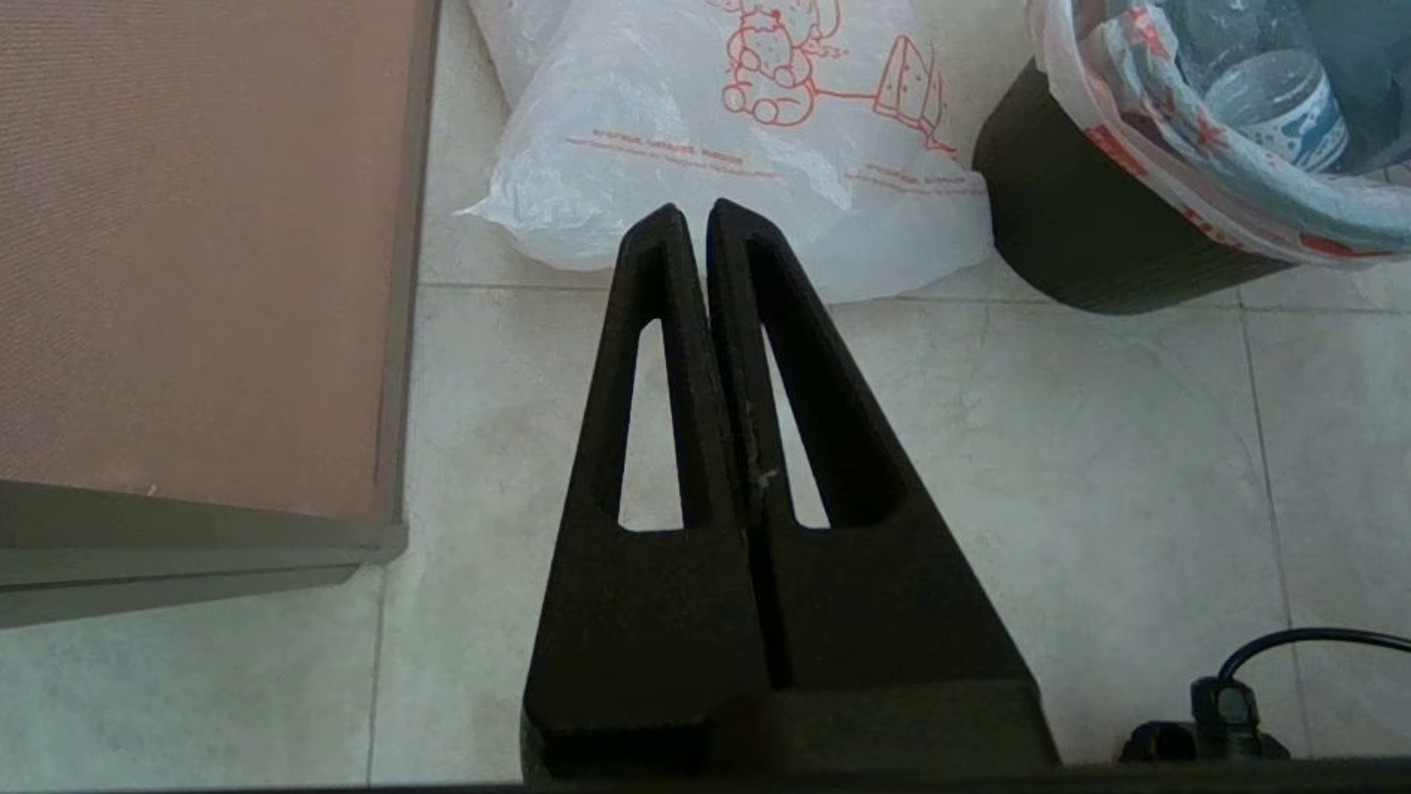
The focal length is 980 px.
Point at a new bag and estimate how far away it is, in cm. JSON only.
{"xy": [709, 60], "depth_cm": 61.8}
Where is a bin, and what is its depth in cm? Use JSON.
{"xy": [1080, 221], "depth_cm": 60.5}
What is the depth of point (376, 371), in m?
0.594
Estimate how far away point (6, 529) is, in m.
0.231
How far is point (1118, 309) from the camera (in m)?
0.689
